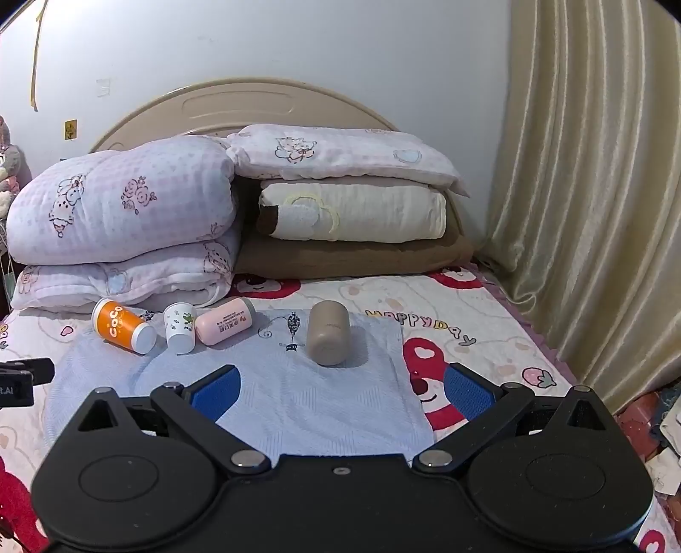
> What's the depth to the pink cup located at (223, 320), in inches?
21.7 inches
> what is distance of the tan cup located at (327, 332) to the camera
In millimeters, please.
516 millimeters
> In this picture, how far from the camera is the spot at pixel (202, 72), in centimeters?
86.7 centimeters
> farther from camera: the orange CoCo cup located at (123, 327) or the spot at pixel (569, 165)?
the spot at pixel (569, 165)
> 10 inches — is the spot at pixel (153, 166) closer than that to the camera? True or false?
false
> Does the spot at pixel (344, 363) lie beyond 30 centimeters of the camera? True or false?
true
